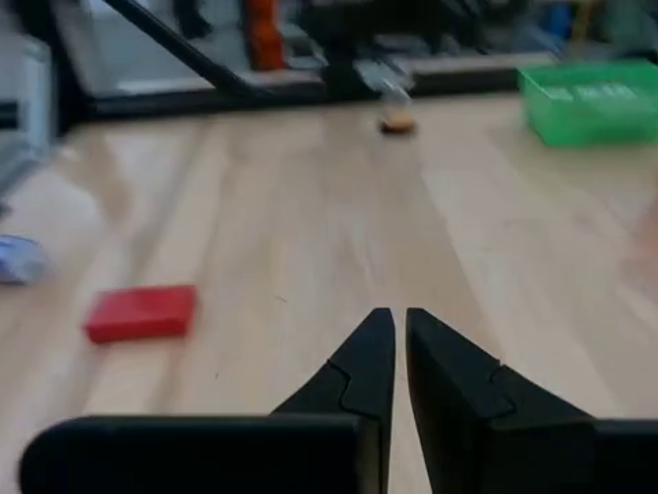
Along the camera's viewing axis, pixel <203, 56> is 57.6 centimeters out.
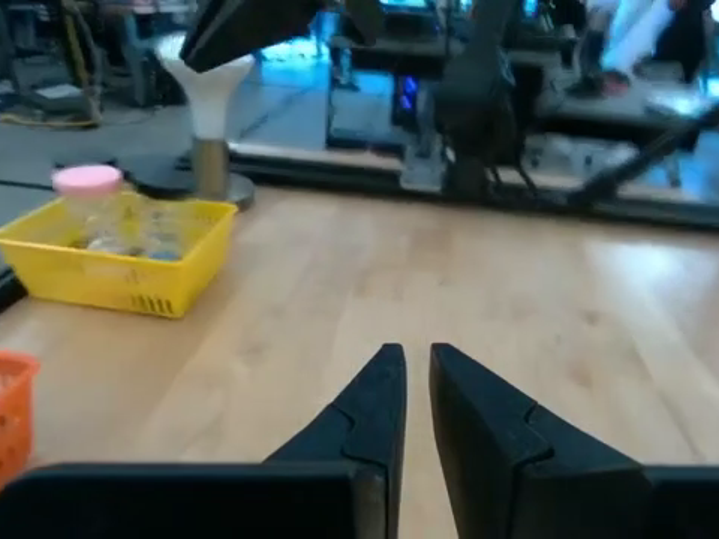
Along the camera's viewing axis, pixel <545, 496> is 5.1 centimeters out.
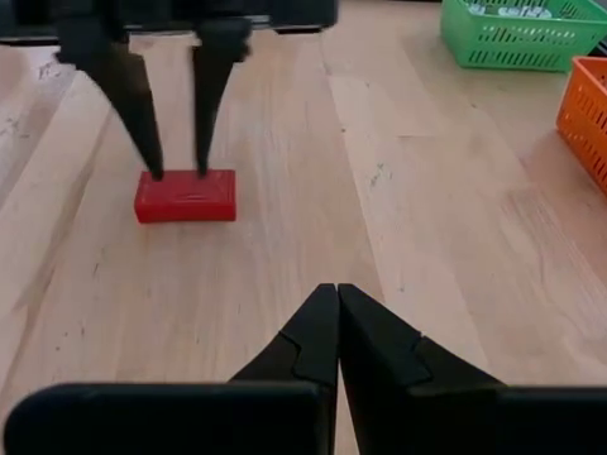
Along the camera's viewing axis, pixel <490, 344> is 22.2 centimeters out.
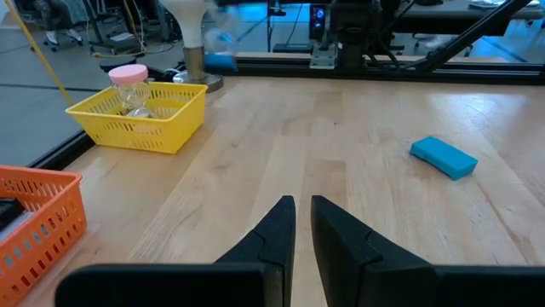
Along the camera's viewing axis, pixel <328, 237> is 8.1 centimeters out.
